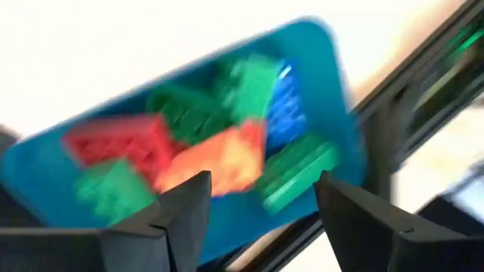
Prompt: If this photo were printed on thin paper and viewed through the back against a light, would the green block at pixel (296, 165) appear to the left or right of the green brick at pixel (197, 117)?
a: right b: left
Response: b

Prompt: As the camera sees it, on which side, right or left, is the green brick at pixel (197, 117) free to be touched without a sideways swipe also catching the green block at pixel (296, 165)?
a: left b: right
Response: a

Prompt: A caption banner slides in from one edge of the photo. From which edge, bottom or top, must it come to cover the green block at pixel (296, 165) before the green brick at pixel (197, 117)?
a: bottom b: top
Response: a

